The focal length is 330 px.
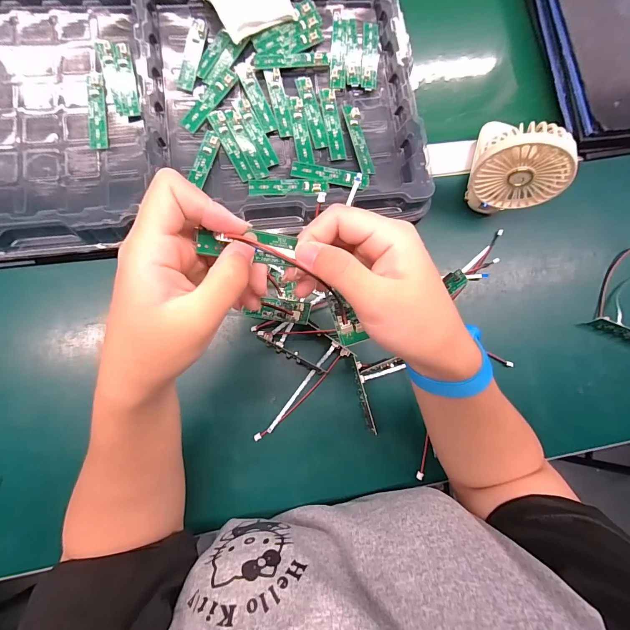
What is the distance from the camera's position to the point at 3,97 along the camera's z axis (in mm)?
342

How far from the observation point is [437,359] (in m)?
0.181

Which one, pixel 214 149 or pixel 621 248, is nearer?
pixel 214 149

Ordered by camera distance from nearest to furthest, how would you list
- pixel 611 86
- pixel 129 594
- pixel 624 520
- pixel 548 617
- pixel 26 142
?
pixel 548 617
pixel 129 594
pixel 26 142
pixel 611 86
pixel 624 520

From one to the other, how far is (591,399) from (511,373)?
0.096 m

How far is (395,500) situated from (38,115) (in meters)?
0.510

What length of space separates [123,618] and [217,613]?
55mm

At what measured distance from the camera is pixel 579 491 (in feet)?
3.811

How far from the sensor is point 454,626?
190 millimetres

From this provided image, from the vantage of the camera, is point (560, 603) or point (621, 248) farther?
point (621, 248)

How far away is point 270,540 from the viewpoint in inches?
9.96

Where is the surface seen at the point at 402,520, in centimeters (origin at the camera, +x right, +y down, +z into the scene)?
(6.6, 15.5, 25.2)

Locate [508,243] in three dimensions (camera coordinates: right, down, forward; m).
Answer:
(0.235, -0.088, 0.407)

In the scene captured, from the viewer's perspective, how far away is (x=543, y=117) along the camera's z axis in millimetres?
443

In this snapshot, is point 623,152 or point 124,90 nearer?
point 124,90

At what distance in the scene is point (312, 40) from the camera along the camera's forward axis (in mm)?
379

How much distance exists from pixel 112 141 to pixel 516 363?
1.672 feet

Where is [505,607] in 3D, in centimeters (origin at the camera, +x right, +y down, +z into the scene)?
(10.6, 16.3, 18.7)

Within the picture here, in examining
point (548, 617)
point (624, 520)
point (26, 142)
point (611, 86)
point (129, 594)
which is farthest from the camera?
point (624, 520)

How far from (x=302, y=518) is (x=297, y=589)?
0.098 meters

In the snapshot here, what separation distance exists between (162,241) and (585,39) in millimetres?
547

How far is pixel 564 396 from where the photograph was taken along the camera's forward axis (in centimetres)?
39.1

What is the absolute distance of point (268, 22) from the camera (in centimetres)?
36.6
